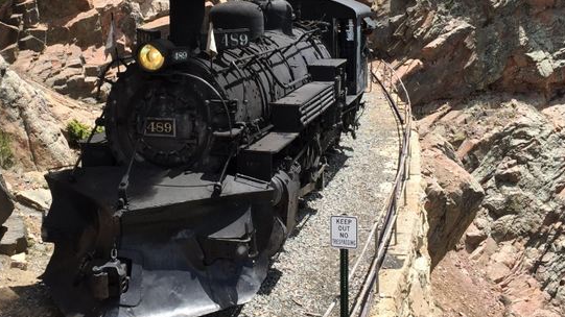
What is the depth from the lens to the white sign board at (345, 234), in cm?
573.0
